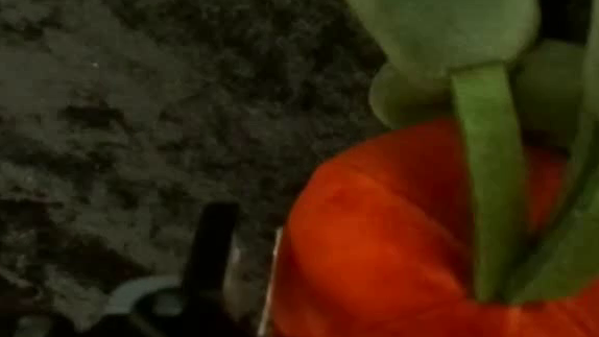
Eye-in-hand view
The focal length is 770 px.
What's the depth of the orange plush at (404, 289) in this frame? No need to be exact. Write numbers in words.
Answer:
fourteen centimetres
The spot at pixel (116, 72) is how far from the camera? No need to be exact. Write numbers in words.
Answer:
twenty-one centimetres
Could you estimate how much farther the spot at pixel (86, 272) is from the camera than the spot at pixel (565, 242)? No need to be exact. Write numbers in words.
Answer:
eleven centimetres
Tell me if the spot at pixel (407, 75) is beyond 20 centimetres from the camera. (Y/N)
Answer:
N
I'm wondering how far the spot at pixel (407, 75) is from the orange plush at (404, 289). No need to be exact. Write numbers in words.
Answer:
four centimetres
Distance of the spot at pixel (397, 1) from the lens? No need to be exact. Write numbers in words.
Answer:
thirteen centimetres
In this image, which is closer: the spot at pixel (481, 181) or the spot at pixel (272, 97)?
Answer:
the spot at pixel (481, 181)
